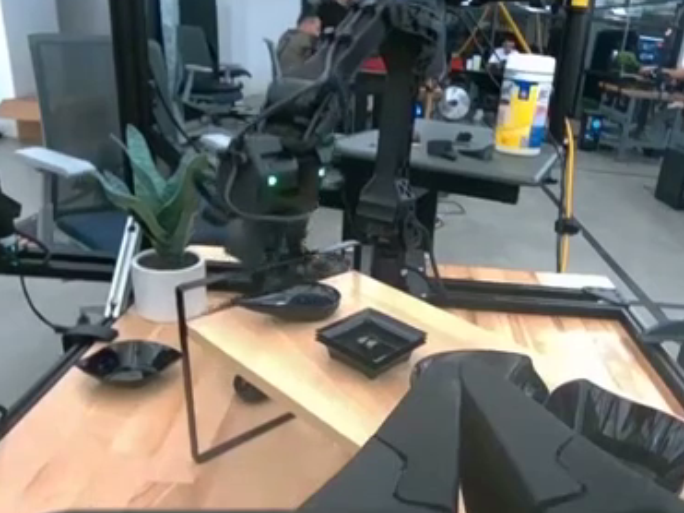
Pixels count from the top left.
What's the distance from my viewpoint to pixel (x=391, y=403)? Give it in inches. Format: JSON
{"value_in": 15.8}
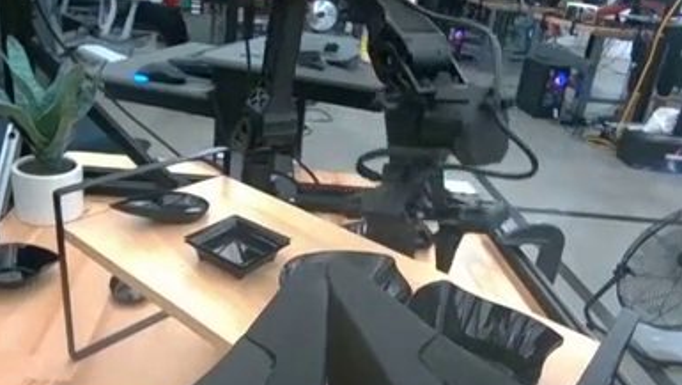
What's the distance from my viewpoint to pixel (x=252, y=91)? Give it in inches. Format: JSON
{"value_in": 34.3}
